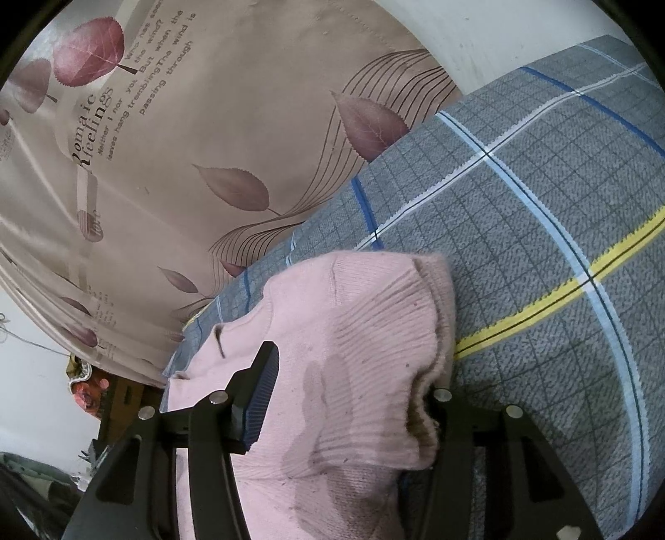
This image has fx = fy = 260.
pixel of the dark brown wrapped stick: Can't see any dark brown wrapped stick
leaf-print curtain pixel: (208, 146)
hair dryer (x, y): Not visible
spatial distance pixel (363, 158) to the grey plaid bedcover at pixel (540, 249): 19.8 centimetres
depth to pixel (370, 425): 8.7 centimetres
